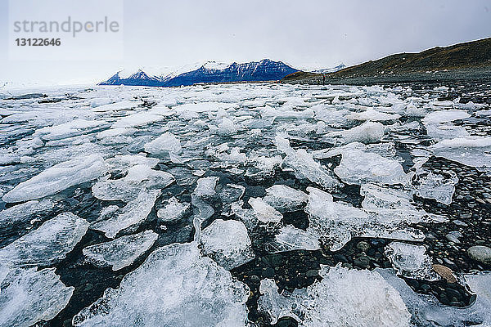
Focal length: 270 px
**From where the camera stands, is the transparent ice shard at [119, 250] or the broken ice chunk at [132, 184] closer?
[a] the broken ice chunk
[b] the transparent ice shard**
b

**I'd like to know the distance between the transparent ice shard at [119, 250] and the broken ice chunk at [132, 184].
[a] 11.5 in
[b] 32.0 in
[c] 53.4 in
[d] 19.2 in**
b

